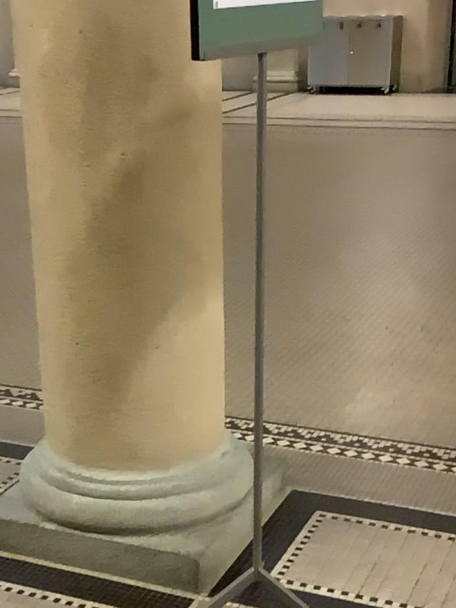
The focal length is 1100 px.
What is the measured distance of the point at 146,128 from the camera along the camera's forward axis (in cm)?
283

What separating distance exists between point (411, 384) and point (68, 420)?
1.83m

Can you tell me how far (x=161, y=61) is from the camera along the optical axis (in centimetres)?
278

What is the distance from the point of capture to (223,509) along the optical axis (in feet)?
10.3

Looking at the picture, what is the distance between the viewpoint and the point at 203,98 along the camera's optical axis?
2894mm

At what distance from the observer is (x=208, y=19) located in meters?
2.20

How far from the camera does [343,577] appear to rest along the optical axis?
3.03 m

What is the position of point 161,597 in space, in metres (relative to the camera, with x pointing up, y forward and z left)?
(-0.79, 2.91, 0.18)

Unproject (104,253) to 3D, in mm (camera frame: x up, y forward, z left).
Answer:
(130, 2896, 323)

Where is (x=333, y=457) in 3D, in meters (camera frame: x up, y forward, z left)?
(-0.53, 3.82, -0.37)

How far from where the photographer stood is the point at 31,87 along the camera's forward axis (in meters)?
2.83

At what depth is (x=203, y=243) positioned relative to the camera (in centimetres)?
300

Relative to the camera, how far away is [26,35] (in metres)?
2.79
